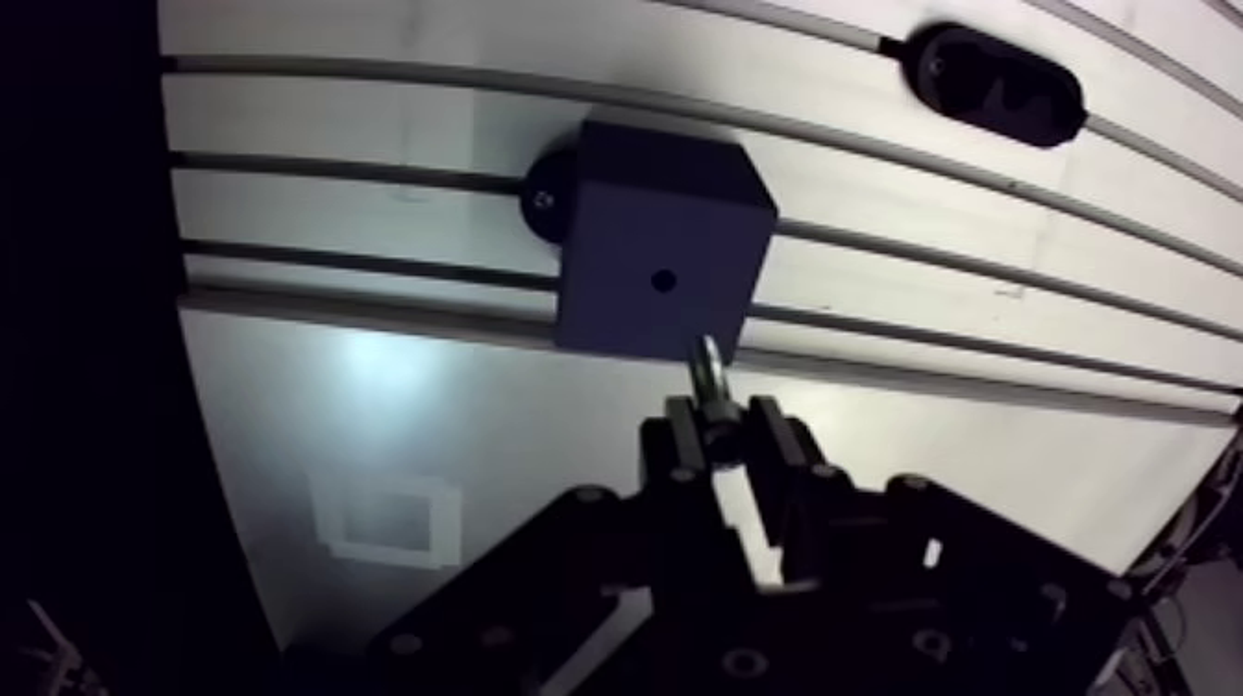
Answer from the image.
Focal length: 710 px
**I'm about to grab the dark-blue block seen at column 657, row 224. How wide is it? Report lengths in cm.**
7.3 centimeters wide.

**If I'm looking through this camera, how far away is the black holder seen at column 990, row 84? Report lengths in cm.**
Roughly 25.3 centimeters from the viewpoint.

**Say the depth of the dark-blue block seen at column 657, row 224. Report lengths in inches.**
Roughly 10.1 inches.

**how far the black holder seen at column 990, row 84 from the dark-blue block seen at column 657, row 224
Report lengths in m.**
0.161 meters

